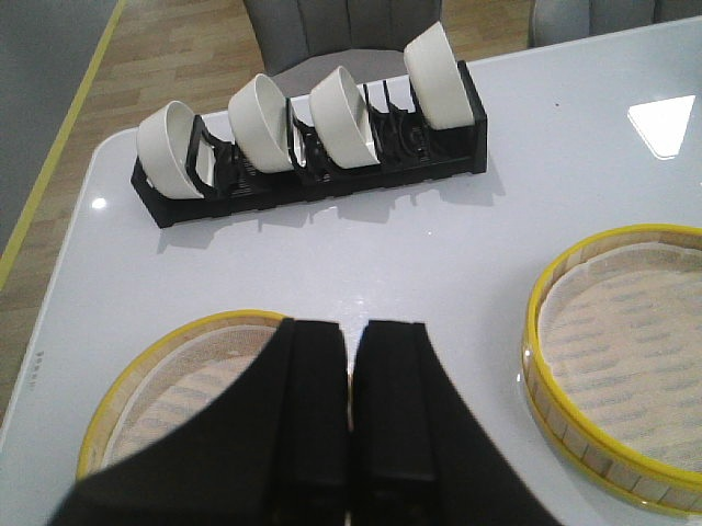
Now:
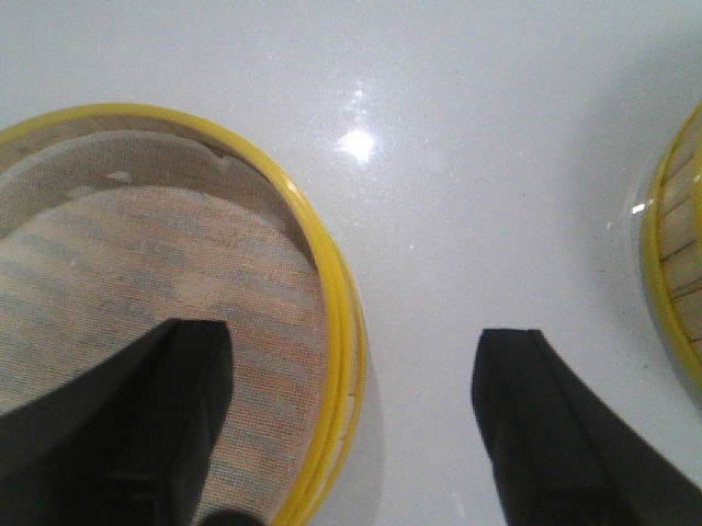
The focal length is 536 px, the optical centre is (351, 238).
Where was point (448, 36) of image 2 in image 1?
[408, 271]
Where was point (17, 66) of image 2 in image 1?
[166, 298]
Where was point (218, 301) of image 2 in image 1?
hidden
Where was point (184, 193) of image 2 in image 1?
hidden
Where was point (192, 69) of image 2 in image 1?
[268, 295]
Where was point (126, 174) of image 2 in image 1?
[236, 351]
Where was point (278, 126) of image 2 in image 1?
hidden
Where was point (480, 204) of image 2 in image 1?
hidden
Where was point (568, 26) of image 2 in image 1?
[470, 263]
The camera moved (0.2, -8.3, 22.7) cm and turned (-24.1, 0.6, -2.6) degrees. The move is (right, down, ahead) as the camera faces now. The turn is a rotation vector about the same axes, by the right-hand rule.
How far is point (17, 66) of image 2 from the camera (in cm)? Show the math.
Match in image 1: (166, 298)
Lens distortion: small
With the camera's turn undone = (166, 298) rotated by (24.1, -0.6, 2.6) degrees = (153, 57)
Shift in x = 153 - 17 = 136 px
Pixels from centre = 153 - 351 = -198 px
Depth = (focal length × move right - pixels from centre × move ahead) / shift = (536 × 0.2 - (-198) × 22.7) / 136 = (107.2 - (-4494.6)) / 136 = 4601.8 / 136 = 33.8 cm
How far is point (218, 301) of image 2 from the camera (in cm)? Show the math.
Match in image 1: hidden, so can't triangulate
Depth ≈ 26.5 cm
